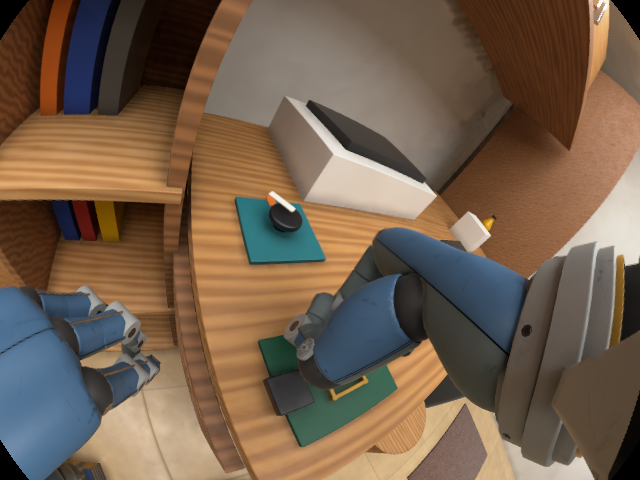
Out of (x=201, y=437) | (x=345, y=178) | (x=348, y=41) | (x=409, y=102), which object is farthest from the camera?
(x=409, y=102)

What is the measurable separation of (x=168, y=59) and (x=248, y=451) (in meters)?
0.82

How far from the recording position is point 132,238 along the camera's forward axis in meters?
0.54

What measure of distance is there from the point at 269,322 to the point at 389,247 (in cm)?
19.3

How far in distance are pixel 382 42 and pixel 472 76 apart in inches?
32.34

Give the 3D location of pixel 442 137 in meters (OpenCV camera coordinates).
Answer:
(0.946, -0.791, 1.457)

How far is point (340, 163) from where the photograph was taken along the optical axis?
44.4cm

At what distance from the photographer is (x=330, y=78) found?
0.86 meters

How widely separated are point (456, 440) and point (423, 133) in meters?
2.31

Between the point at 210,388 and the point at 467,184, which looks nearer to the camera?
the point at 210,388

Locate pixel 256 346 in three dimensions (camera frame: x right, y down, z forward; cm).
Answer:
(-7.6, 12.7, 24.4)

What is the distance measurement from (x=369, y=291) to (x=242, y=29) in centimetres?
96.5

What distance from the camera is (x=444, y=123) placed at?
1.34m

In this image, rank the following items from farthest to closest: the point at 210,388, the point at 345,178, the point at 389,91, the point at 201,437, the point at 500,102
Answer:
1. the point at 500,102
2. the point at 389,91
3. the point at 201,437
4. the point at 345,178
5. the point at 210,388

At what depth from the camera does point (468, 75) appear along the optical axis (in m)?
1.01

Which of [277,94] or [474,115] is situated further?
[474,115]

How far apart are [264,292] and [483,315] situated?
27.7 cm

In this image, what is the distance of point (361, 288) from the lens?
0.13 metres

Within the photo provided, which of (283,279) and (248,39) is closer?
(283,279)

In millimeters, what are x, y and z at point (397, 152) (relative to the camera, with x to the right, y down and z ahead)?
(268, -303, 717)

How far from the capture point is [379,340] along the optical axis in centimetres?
10.6

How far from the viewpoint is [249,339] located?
0.24 metres

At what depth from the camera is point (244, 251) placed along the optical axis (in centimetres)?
32.7
